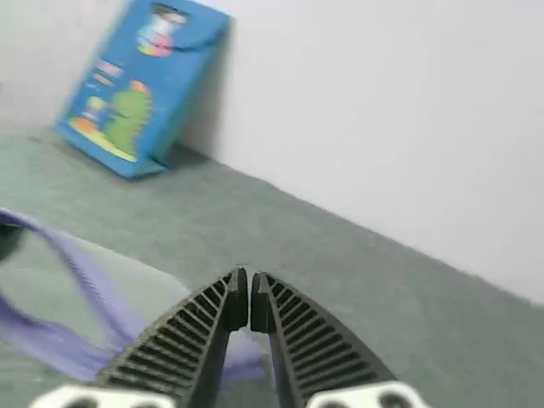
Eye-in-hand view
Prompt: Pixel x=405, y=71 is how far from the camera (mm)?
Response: Around 434 millimeters.

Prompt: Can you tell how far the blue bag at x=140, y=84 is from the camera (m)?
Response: 0.55 meters or so.

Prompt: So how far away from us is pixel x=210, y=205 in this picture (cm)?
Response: The camera is 51 centimeters from pixel x=210, y=205.

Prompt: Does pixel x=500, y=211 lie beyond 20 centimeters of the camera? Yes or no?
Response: yes

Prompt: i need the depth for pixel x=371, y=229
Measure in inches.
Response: Close to 21 inches.

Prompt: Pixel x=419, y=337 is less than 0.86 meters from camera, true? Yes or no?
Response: yes

